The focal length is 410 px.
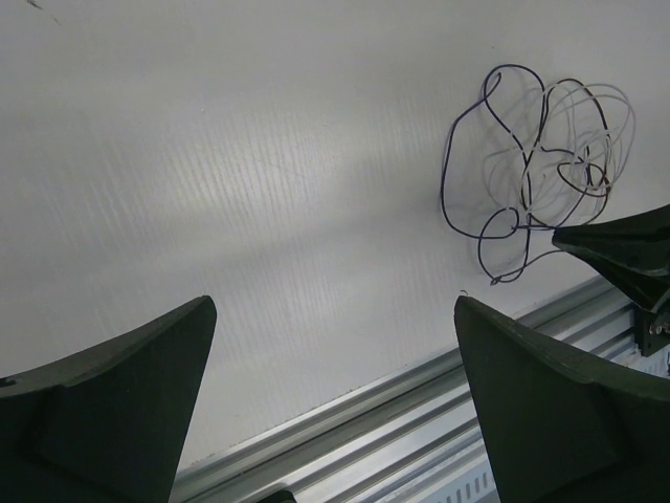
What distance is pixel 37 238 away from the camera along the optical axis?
0.702 ft

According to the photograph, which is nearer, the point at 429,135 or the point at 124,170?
the point at 124,170

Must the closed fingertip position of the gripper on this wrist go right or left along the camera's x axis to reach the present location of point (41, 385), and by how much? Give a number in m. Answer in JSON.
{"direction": "left", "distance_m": 0.048}

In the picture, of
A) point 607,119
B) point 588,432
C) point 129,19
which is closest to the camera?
point 588,432

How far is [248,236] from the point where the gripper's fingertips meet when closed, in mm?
122

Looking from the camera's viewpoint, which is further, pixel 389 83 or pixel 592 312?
pixel 592 312

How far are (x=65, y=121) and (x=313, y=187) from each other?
0.141m

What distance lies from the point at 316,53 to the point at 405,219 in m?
0.128

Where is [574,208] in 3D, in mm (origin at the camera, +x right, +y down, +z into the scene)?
(234, -49, 372)

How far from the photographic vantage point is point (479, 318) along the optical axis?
12.3 centimetres

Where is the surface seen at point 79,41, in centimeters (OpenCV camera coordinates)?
(-12.4, -11.2, 20.8)

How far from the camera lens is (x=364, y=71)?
0.888ft

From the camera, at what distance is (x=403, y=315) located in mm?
317

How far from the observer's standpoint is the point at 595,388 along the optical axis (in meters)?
0.068

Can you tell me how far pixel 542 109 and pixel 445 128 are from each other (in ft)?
0.341

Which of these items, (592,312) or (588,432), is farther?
(592,312)

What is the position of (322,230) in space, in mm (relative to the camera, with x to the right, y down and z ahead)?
(-1, -20, 277)

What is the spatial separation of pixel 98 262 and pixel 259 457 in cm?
17.2

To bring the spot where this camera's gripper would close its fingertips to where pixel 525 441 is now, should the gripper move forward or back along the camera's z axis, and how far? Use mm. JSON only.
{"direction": "back", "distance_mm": 57}

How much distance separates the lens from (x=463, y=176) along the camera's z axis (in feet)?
1.040

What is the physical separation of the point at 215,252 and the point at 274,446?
0.149 meters

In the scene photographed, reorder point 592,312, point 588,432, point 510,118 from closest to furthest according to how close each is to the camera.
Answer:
point 588,432 → point 510,118 → point 592,312

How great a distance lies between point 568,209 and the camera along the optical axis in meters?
0.370

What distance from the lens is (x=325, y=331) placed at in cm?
29.1

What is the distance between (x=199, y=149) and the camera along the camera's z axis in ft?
0.781

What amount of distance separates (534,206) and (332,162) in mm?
198

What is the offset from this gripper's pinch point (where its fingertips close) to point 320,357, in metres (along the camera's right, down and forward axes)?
(-0.001, 0.053, 0.144)
